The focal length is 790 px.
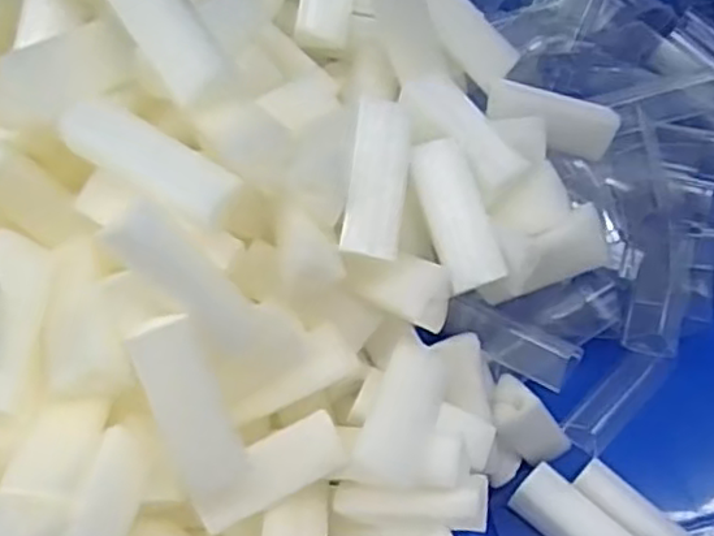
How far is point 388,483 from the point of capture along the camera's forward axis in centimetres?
22.2

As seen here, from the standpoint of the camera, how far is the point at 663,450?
0.324m

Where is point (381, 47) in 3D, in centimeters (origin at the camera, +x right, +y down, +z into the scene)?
(0.9, -7.5, 27.9)

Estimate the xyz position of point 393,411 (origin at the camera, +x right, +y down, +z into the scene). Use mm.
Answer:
(11, 43, 233)

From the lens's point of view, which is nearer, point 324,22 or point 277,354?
point 277,354

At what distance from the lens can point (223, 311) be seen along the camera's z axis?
0.210 meters

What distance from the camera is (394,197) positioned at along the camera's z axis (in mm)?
231

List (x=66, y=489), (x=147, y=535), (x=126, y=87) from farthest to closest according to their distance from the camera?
(x=126, y=87), (x=147, y=535), (x=66, y=489)

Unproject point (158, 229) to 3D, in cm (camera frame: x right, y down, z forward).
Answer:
(-4.8, -0.9, 19.8)

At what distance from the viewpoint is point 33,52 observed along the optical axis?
0.732 ft

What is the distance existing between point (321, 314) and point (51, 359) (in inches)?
2.98

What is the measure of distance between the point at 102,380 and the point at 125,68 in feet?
0.306

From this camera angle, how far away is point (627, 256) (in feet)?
1.003

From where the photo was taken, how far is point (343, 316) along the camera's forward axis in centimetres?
24.4

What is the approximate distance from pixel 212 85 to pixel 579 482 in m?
0.182

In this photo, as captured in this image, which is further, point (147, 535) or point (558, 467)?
point (558, 467)

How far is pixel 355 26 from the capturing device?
0.947ft

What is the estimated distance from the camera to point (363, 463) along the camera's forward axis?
0.224m

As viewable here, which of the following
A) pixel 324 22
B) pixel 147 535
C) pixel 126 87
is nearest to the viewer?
pixel 147 535

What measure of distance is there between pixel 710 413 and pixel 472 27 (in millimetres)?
184

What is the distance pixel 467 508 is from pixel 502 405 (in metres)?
0.045

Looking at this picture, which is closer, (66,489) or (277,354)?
(66,489)

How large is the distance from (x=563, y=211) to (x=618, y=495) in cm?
10.7
